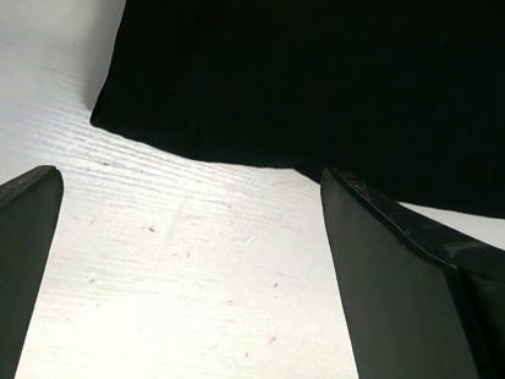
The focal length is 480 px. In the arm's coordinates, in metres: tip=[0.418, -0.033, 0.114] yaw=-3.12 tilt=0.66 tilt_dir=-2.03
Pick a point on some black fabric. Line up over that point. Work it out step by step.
Black fabric: pixel (368, 1)
Going straight down, the gripper lands at: (133, 108)
Offset right in the picture ≈ 0.123 m
Offset up in the picture ≈ 0.047 m
Picture right, in the arm's axes = (cos(yaw), sin(yaw)) = (cos(-3.12), sin(-3.12)) = (-1.000, -0.022)
Picture up, in the arm's axes = (-sin(yaw), cos(yaw)) = (0.022, -1.000)
Move = offset right × picture right + offset up × picture up = 0.123 × (-1.000, -0.022) + 0.047 × (0.022, -1.000) = (-0.122, -0.050) m
Target = tip + move = (0.418, -0.033) + (-0.122, -0.050) = (0.296, -0.083) m
Length of the move = √((-0.122)² + (-0.050)²) = 0.132 m
Lined up before the move (within 0.02 m)? 0.132 ≥ 0.02, so no
